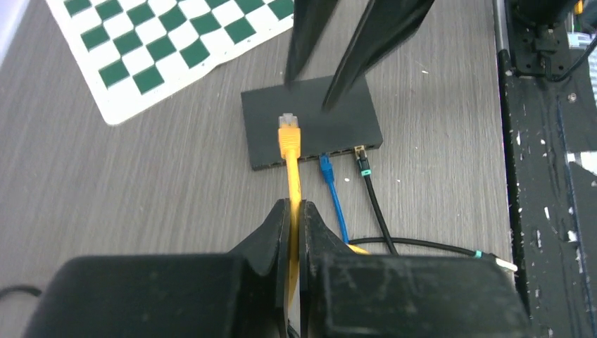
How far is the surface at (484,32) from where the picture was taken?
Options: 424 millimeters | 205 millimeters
424 millimeters
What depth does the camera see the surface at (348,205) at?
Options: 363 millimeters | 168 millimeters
363 millimeters
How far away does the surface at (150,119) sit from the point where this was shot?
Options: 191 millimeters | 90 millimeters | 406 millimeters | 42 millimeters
406 millimeters
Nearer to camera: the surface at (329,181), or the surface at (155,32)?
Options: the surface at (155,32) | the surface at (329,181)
the surface at (329,181)
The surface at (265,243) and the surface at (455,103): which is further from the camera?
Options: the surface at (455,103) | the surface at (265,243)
the surface at (455,103)
